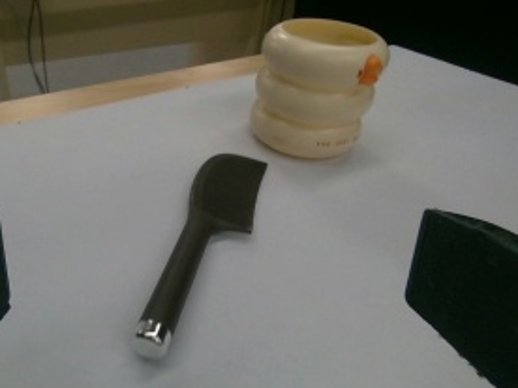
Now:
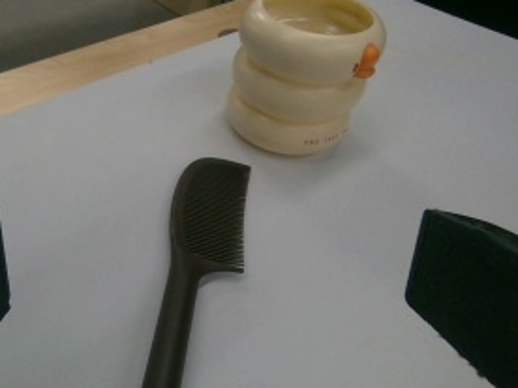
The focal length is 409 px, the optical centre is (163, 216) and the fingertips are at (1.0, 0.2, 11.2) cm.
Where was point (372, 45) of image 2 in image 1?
[374, 56]
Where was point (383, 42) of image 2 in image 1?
[387, 57]
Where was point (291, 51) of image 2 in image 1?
[305, 61]
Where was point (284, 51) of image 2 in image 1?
[299, 61]
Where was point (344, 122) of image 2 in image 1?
[354, 130]
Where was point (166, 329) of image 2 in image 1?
[176, 257]
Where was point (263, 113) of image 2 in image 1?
[281, 118]
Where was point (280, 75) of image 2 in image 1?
[295, 82]
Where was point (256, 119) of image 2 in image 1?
[275, 124]
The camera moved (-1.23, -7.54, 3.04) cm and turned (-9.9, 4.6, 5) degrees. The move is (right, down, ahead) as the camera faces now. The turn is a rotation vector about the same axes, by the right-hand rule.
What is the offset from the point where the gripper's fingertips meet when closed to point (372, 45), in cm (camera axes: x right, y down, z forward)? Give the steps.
Same point in image 1: (374, 56)
Lens distortion: small
Without the rotation = (374, 56) rotated by (9.9, -4.6, -5) degrees = (332, -42)
Parallax in y = -42 - 45 = -87 px
Pixels from centre = -42 - 216 = -258 px
Depth = (focal length * move down - pixels from centre * move ahead) / parallax = (409 * (-7.54) - (-258) * 3.04) / (-87) = (-3083.86 - (-784.32)) / (-87) = -2299.54 / (-87) = 26.4 cm
Right of the camera = (x - centre x) * depth / focal length = (372 - 163) * 26.4 / 409 = 13.5 cm
Down from the camera = (y - centre y) * depth / focal length = (45 - 216) * 26.4 / 409 = -11.0 cm
Offset = (right, down, depth) - fingertips = (13.5, -11.0, 26.4) - (1.0, 0.2, 11.2) = (12.5, -11.2, 15.2) cm
Would the fingertips close on that exact spot? no
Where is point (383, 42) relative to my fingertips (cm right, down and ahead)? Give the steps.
Same point in image 1: (387, 57)
Lens distortion: small
Without the rotation = (387, 57) rotated by (9.9, -4.6, -5) degrees = (346, -42)
Parallax in y = -42 - 42 = -84 px
Pixels from centre = -42 - 216 = -258 px
Depth = (focal length * move down - pixels from centre * move ahead) / parallax = (409 * (-7.54) - (-258) * 3.04) / (-84) = (-3083.86 - (-784.32)) / (-84) = -2299.54 / (-84) = 27.4 cm
Right of the camera ~ 14.9 cm
Down from the camera ~ -11.8 cm
Offset = (right, down, depth) - fingertips = (14.9, -11.8, 27.4) - (1.0, 0.2, 11.2) = (13.9, -12.0, 16.2) cm
Would the fingertips close on that exact spot? no
